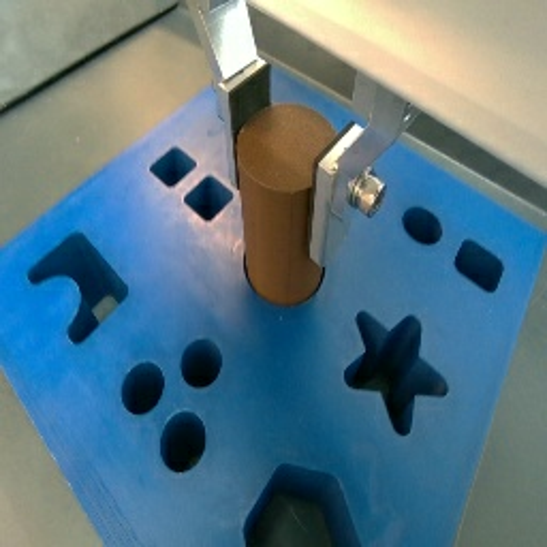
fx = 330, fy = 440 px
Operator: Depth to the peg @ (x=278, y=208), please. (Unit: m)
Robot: 0.122 m
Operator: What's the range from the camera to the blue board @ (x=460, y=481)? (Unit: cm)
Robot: 13.2 cm
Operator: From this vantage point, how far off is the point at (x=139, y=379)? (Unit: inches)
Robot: 6.1 in
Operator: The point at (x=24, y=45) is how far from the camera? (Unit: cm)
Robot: 32.9 cm
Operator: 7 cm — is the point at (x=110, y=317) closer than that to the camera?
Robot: No
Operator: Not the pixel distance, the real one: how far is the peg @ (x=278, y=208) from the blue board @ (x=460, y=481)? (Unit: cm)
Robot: 10.9 cm
